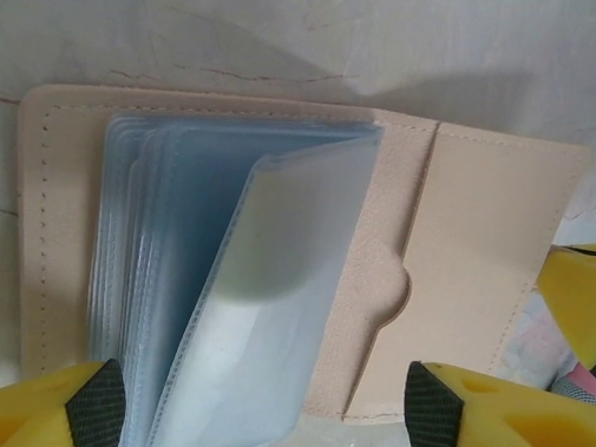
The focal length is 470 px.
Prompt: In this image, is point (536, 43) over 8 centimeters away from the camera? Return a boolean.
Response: true

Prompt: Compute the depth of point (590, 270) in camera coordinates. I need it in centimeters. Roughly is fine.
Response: 16 centimeters

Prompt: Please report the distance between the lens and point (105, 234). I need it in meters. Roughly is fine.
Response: 0.09 meters

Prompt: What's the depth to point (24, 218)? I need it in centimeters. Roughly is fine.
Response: 8 centimeters

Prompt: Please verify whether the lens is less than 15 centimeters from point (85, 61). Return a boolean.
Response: true

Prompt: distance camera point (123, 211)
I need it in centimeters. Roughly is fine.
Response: 9 centimeters

